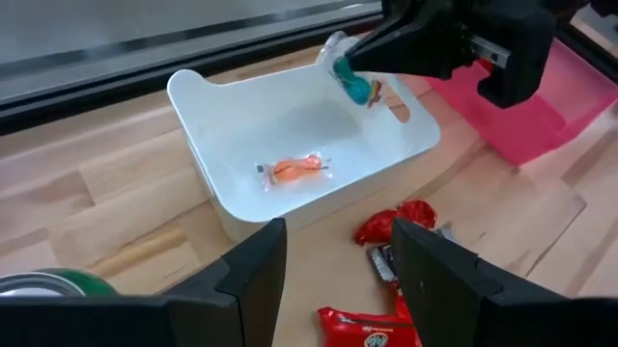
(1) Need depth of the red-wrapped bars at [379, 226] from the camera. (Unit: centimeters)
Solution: ~27.2 centimeters
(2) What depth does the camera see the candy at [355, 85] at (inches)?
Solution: ~10.5 inches
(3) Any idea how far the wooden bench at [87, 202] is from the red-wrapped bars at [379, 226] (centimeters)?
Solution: ~24.1 centimeters
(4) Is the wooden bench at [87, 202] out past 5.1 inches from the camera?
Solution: yes
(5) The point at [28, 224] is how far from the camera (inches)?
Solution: ~9.0 inches
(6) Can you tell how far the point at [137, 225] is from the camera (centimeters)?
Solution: ~24.8 centimeters
